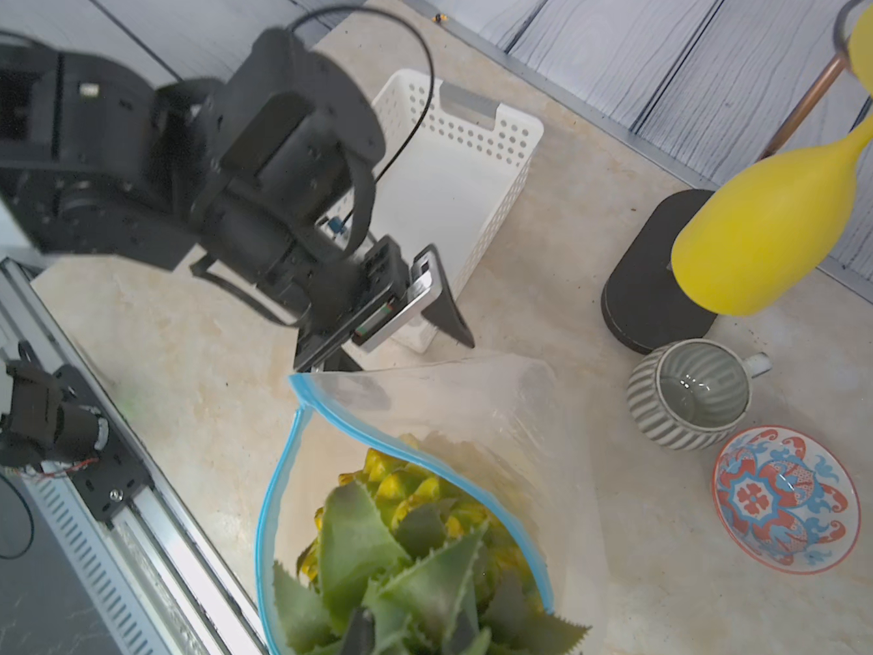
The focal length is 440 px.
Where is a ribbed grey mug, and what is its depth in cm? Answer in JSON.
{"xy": [690, 391], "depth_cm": 41.1}
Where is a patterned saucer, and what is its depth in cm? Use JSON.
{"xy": [781, 486], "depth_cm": 39.2}
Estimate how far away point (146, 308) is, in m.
0.578
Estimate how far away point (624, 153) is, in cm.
56.3
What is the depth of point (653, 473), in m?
0.451
